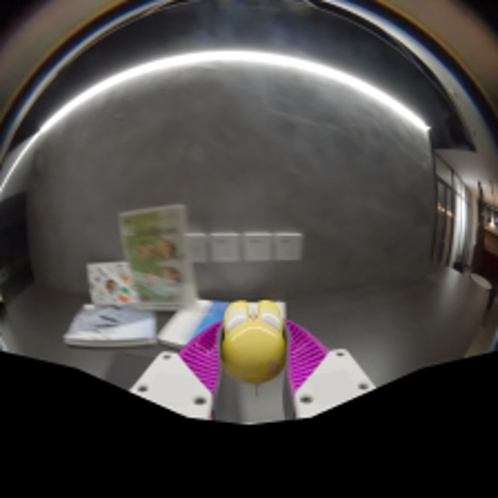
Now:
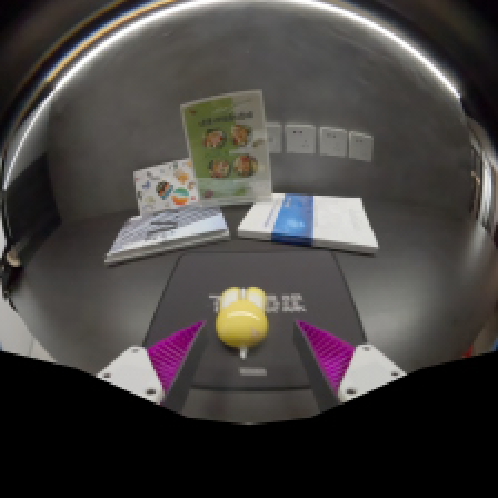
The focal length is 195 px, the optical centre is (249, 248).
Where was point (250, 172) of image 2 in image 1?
[176, 283]
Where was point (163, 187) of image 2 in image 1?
[110, 284]
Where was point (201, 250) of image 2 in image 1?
[131, 351]
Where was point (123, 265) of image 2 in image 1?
[78, 349]
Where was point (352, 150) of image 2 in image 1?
[278, 251]
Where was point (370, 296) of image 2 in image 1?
[261, 404]
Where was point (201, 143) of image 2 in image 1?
[136, 252]
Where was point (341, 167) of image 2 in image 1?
[267, 270]
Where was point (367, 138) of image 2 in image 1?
[296, 237]
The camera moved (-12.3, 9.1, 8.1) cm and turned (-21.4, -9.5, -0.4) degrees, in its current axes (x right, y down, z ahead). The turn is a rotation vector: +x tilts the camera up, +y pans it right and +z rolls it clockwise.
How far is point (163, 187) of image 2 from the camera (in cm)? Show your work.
Match in image 1: (110, 284)
Lens distortion: too large to triangulate
Estimated depth ≈ 54.4 cm
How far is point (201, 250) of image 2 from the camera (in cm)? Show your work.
Match in image 1: (131, 351)
Lens distortion: too large to triangulate
Estimated depth ≈ 38.7 cm
